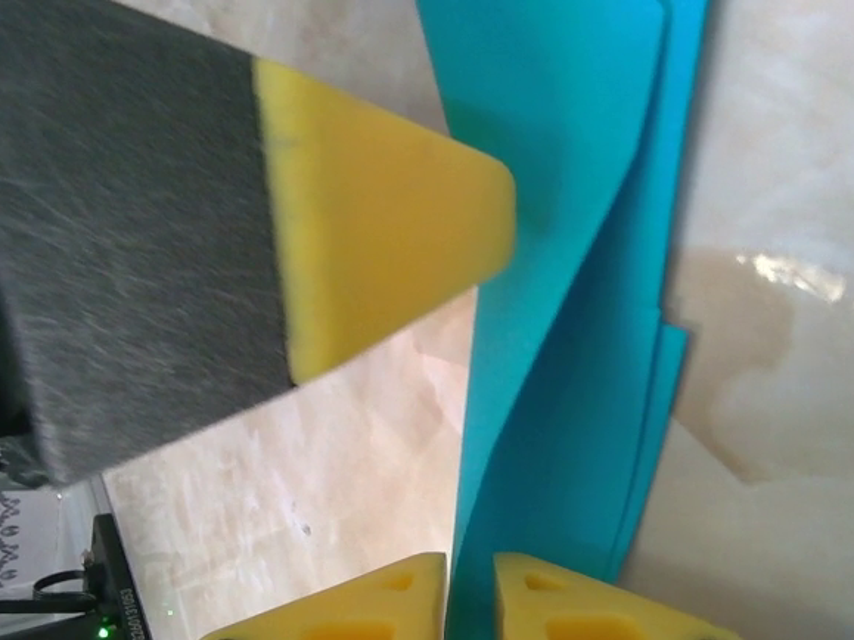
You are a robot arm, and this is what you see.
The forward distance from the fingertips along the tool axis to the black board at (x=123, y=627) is 15.7 centimetres.
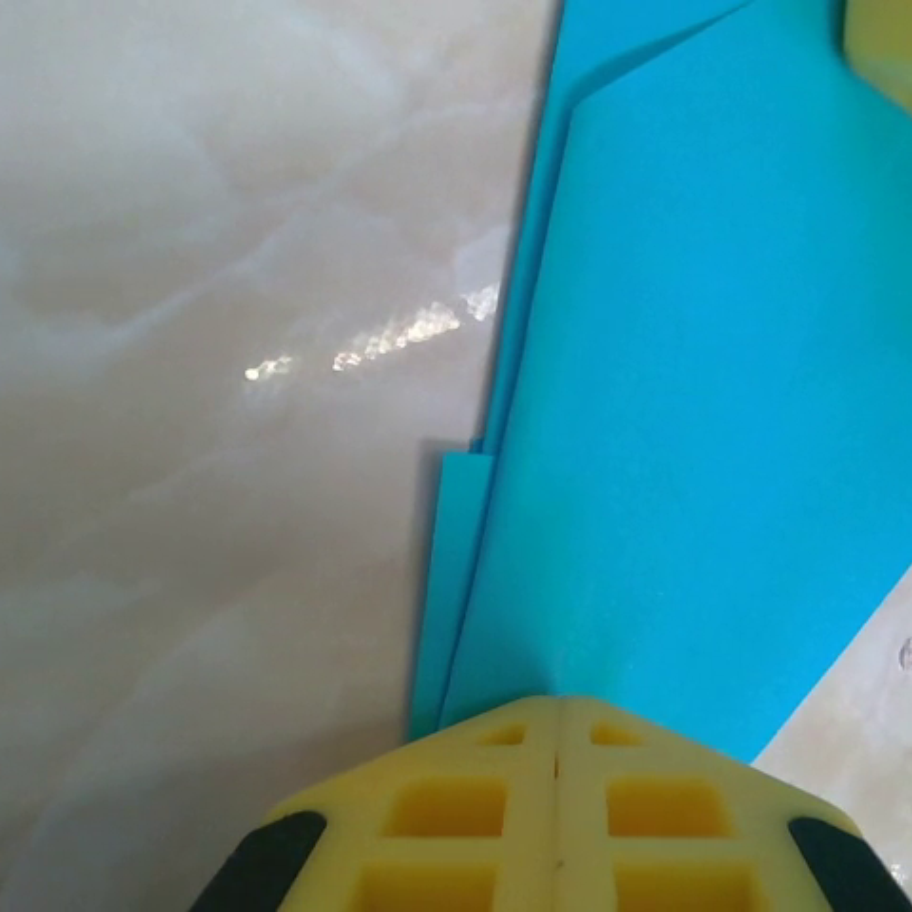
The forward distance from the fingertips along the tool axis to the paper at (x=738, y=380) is 3.1 centimetres.
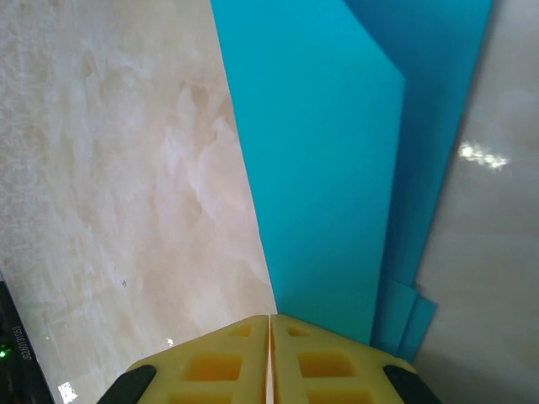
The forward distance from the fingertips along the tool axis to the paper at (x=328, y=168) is 0.5 centimetres.
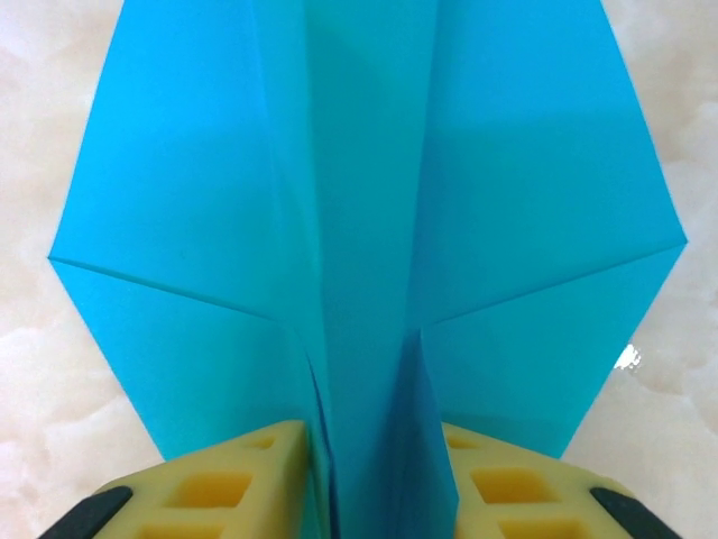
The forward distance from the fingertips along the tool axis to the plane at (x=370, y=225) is 1.4 centimetres.
